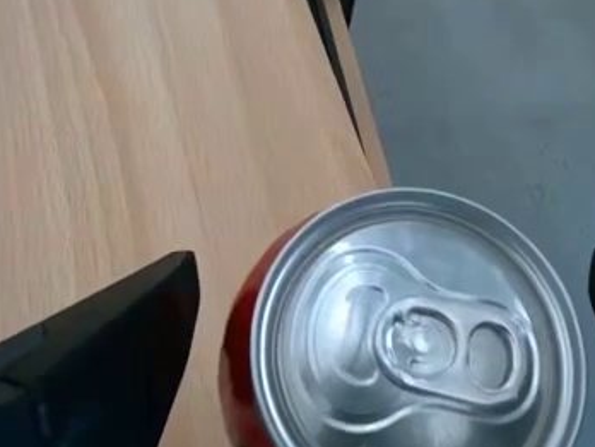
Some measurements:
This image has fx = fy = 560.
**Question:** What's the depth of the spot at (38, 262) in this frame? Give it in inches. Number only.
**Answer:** 8.6

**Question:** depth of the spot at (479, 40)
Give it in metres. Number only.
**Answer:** 1.330

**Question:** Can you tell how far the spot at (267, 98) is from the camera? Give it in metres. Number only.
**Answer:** 0.254

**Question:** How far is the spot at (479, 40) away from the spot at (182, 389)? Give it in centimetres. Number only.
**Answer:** 133.6

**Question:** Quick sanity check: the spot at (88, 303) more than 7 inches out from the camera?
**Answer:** No

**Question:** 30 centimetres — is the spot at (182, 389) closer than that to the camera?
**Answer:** Yes

